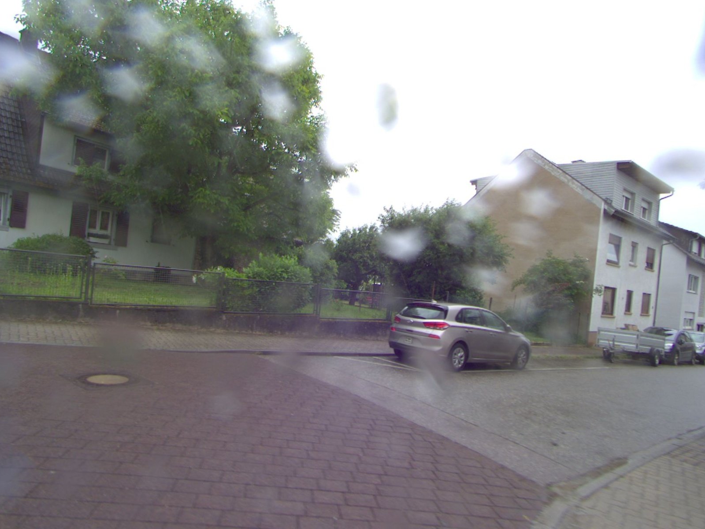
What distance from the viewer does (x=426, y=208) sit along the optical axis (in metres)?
20.7

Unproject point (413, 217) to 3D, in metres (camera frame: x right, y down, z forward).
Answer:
(2.59, -1.90, 18.29)

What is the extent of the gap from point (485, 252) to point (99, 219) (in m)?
16.1

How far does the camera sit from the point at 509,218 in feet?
86.5

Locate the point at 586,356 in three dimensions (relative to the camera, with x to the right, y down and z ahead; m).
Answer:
(9.64, 3.66, 17.60)

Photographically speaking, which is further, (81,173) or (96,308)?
(81,173)

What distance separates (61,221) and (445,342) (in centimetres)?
1566

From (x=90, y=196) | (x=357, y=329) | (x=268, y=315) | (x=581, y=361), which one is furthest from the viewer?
(x=90, y=196)

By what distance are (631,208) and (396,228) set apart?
15.7 meters

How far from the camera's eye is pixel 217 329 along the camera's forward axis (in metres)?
9.79

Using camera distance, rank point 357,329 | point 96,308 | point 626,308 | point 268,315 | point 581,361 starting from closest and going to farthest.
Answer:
point 96,308, point 268,315, point 357,329, point 581,361, point 626,308

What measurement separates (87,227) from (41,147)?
316 cm

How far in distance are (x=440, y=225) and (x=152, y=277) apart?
43.1 ft

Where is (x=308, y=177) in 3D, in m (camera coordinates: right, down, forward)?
(-1.84, -3.48, 18.31)

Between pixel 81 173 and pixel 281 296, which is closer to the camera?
pixel 281 296

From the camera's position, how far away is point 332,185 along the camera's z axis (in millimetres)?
19036

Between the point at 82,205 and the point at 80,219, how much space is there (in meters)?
0.56

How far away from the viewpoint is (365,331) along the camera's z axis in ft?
41.6

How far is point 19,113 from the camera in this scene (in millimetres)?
17427

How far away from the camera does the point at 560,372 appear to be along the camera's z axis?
11.3m

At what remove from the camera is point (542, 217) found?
24677 mm

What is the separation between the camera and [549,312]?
20.7m

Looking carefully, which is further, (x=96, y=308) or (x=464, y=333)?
(x=464, y=333)
